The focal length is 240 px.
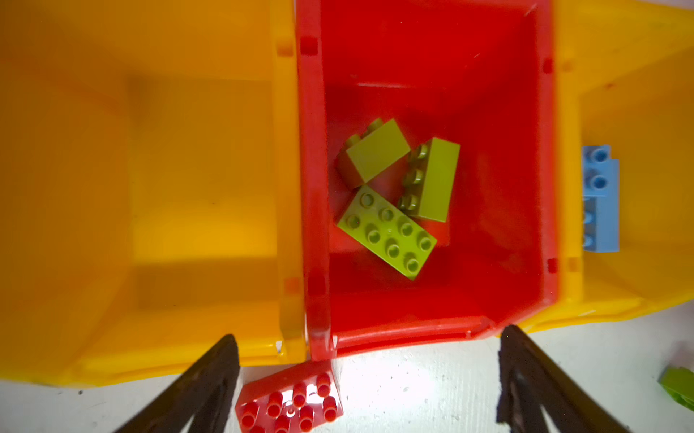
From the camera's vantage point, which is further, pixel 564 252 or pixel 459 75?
pixel 459 75

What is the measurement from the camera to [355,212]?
6.11 inches

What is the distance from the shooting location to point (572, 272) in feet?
0.377

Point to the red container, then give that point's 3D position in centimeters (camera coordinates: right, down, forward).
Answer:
(488, 113), at (8.2, -5.5, 14.2)

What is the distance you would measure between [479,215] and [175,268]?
0.200 metres

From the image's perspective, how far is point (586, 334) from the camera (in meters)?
0.216

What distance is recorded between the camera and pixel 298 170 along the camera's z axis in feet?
0.320

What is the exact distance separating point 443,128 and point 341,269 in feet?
0.406

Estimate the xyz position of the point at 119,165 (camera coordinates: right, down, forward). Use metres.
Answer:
(-0.137, -0.026, 0.145)

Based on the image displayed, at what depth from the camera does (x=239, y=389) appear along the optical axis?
0.236 feet

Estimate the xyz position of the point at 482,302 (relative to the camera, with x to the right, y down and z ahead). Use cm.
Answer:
(8.4, 5.3, 15.2)

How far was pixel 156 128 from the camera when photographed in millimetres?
156

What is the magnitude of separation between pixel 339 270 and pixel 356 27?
5.38 inches

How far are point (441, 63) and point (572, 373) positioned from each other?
0.268m

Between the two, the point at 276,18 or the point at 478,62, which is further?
the point at 478,62

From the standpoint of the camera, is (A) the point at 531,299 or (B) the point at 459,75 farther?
(B) the point at 459,75

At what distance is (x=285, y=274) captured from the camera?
0.097 m

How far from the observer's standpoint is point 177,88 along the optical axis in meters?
0.158
